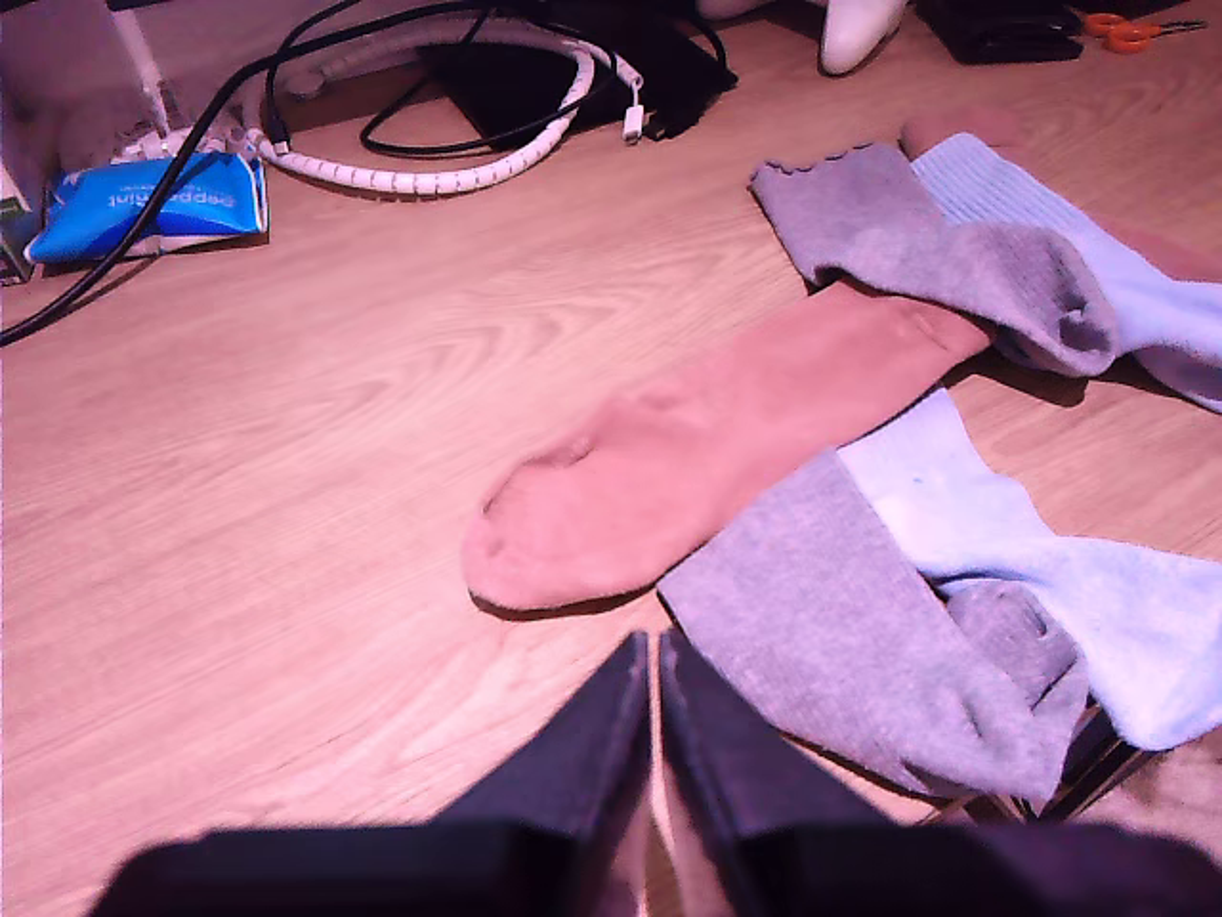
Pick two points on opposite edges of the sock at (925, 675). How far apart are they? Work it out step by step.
True size ≈ 13.8 cm
Opposite edges: (723, 531), (1060, 772)
Size in pixels = √((1060 − 723)² + (772 − 531)²) = 414 px
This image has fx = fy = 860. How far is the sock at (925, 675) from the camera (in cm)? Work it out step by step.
Depth = focal length × true size ÷ size in pixels = 860 × 13.8 ÷ 414 = 28.7 cm
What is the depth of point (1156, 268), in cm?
40.0
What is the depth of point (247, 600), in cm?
32.7
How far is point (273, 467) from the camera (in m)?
0.373
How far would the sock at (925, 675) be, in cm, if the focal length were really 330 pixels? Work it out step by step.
Depth = focal length × true size ÷ size in pixels = 330 × 13.8 ÷ 414 = 11.0 cm
